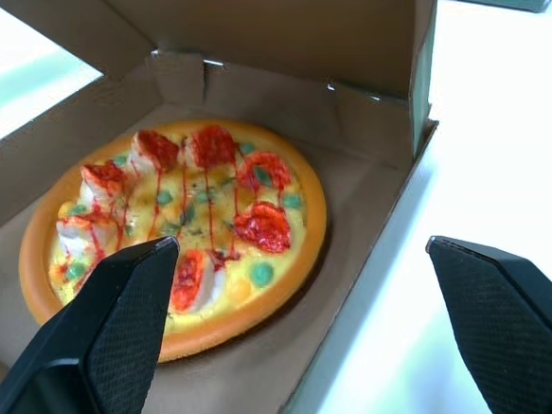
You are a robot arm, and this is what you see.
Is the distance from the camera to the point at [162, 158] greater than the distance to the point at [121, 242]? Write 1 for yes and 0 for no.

1

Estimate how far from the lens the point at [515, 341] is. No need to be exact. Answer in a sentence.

In camera coordinates, the point at [515, 341] has a depth of 7 cm.

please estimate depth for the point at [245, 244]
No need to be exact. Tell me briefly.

The camera depth at the point at [245, 244] is 18 cm.

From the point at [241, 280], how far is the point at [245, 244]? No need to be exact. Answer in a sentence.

Measured in 3D, the distance from the point at [241, 280] to the point at [245, 244] is 2 cm.

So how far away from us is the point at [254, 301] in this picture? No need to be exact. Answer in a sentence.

The point at [254, 301] appears at a camera distance of 17 cm.

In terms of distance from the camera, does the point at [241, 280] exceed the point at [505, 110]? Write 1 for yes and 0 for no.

0

